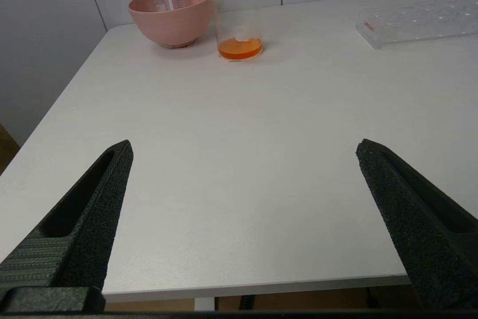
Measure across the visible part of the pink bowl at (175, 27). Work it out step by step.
Real size ~ 12.1 cm
Opposite edges: (136, 24), (208, 24)
Size in pixels = 208 - 136 = 72 px
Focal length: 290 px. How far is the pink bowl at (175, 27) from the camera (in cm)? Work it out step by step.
Distance from the camera = focal length * real size / size in pixels = 290 * 12.1 / 72 = 48.7 cm
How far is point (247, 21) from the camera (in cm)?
48.4
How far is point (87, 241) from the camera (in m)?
0.078
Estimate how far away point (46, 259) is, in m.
0.066
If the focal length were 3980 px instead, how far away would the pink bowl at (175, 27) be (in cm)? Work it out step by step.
Distance from the camera = focal length * real size / size in pixels = 3980 * 12.1 / 72 = 668.9 cm
